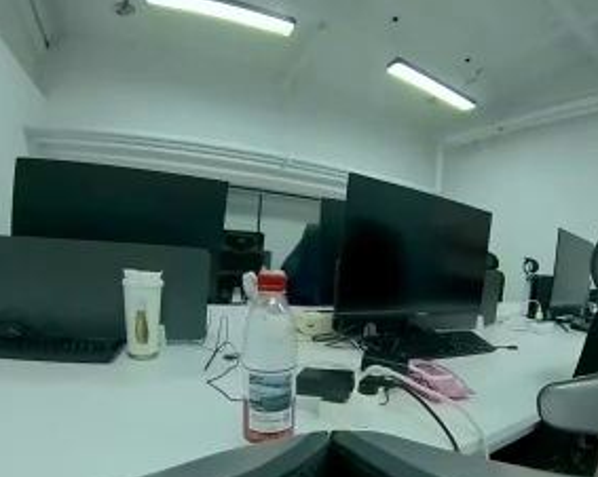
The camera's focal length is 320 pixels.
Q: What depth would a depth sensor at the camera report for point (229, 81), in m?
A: ~3.46m.
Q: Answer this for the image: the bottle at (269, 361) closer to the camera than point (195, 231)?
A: Yep.
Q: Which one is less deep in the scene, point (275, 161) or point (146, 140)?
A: Point (146, 140).
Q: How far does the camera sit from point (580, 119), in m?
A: ~2.73m.
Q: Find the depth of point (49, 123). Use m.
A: ~2.78m.
